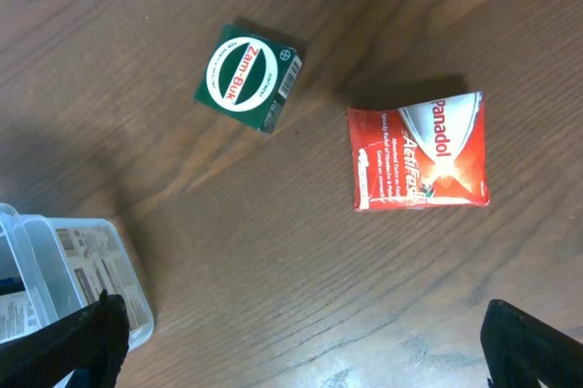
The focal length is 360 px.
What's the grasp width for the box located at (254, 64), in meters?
0.065 meters.
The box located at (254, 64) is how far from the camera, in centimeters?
26.0 centimeters.
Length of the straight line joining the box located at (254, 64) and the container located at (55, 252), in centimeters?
18.5 centimeters.
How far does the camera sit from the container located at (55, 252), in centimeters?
23.2 centimeters.
